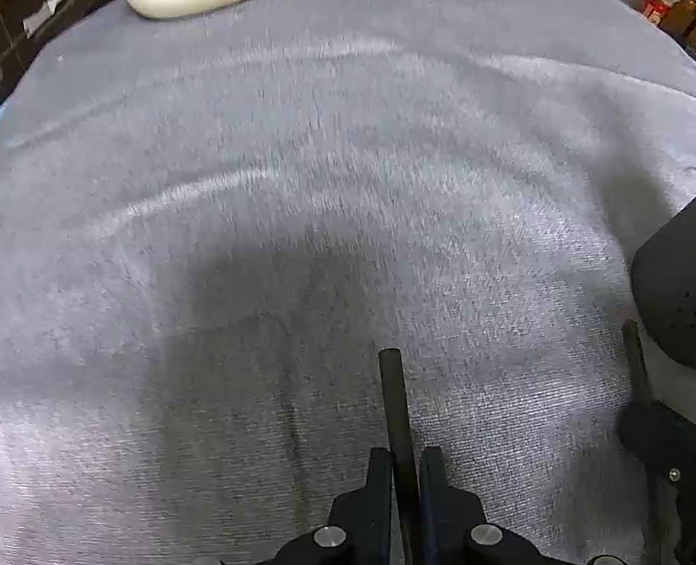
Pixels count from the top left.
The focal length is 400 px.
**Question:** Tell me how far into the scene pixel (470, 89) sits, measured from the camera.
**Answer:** It's about 22.8 cm away.

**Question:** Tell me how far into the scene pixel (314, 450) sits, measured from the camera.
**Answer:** It's about 13.5 cm away.

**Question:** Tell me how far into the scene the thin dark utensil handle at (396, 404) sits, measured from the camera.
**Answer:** It's about 13.6 cm away.

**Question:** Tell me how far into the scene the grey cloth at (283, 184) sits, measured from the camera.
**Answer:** It's about 18.8 cm away.

